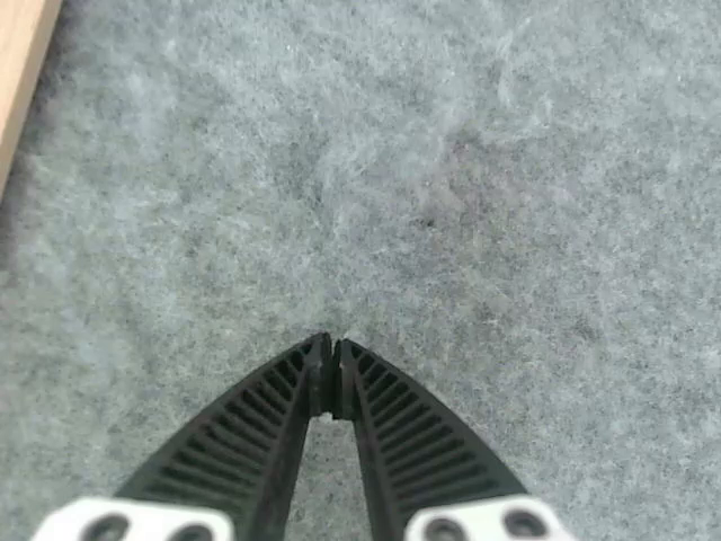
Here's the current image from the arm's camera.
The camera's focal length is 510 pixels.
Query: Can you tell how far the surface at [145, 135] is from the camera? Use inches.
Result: 5.3 inches
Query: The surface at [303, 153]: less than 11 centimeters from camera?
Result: nope
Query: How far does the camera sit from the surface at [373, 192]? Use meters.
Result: 0.151 meters
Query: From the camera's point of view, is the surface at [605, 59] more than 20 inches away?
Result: nope
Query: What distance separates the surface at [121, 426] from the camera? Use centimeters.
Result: 12.6 centimeters
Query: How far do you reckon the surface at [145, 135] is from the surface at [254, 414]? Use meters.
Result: 0.082 meters
